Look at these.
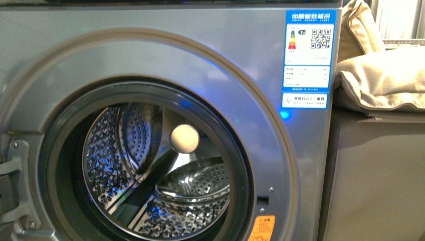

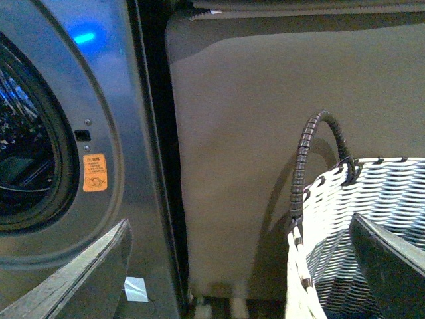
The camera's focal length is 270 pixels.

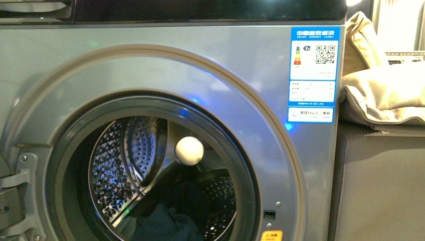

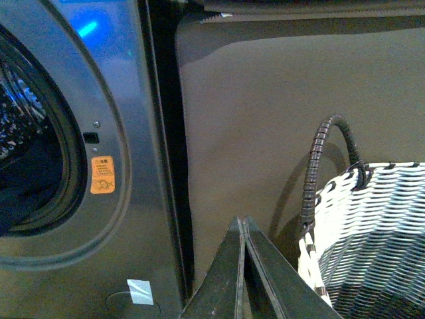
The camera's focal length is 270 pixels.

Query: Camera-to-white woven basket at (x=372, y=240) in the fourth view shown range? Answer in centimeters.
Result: 41.1 cm.
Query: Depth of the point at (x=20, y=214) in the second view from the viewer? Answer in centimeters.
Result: 42.7 cm, roughly.
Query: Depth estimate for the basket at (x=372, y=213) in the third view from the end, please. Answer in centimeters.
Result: 39.1 cm, roughly.
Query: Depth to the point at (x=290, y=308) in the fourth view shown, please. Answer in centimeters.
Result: About 5.9 cm from the camera.
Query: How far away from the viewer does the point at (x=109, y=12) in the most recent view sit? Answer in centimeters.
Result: 25.4 cm.
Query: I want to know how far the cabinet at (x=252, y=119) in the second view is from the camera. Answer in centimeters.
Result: I'd say 32.6 cm.
